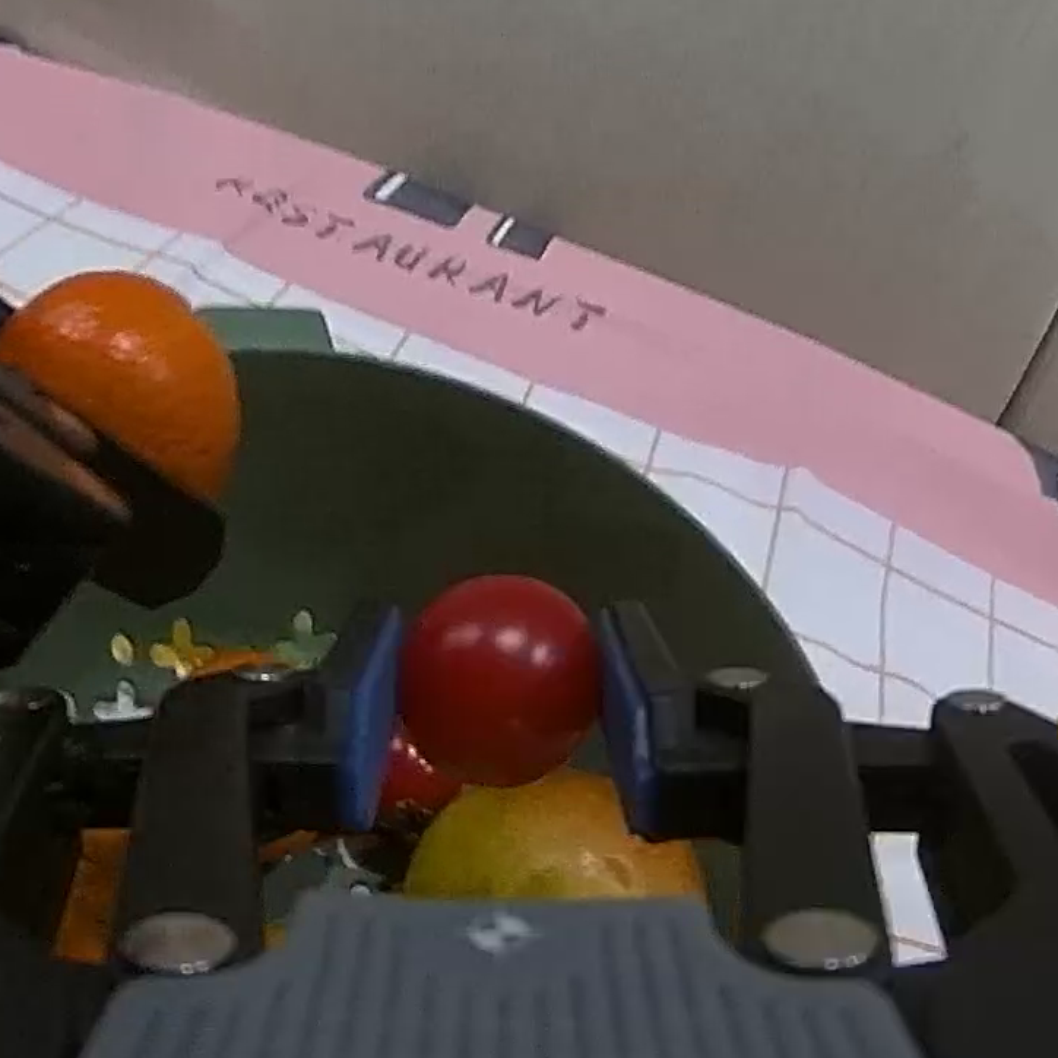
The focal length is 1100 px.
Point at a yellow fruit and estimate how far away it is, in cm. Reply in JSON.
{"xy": [556, 838], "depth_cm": 19.7}
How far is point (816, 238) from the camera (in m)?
0.476
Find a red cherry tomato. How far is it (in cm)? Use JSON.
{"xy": [499, 672], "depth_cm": 13.0}
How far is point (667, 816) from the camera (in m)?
0.098
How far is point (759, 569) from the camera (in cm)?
34.4
